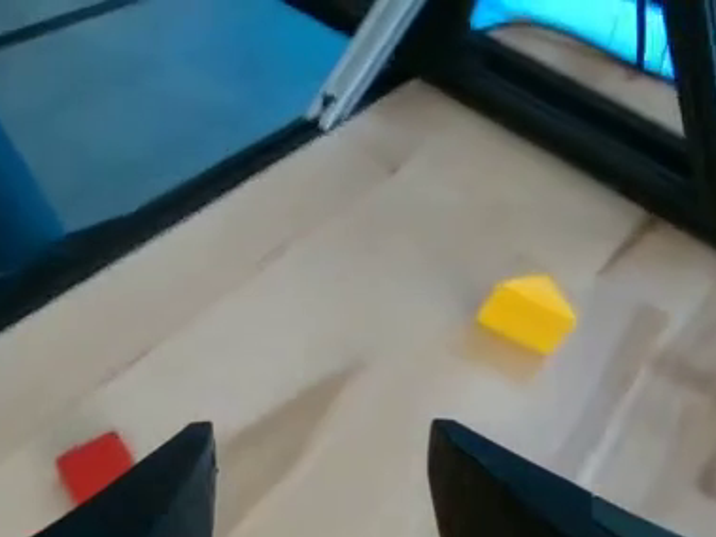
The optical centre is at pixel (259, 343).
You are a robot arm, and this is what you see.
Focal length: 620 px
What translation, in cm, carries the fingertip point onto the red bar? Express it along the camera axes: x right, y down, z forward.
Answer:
(-7.6, 2.9, 12.4)
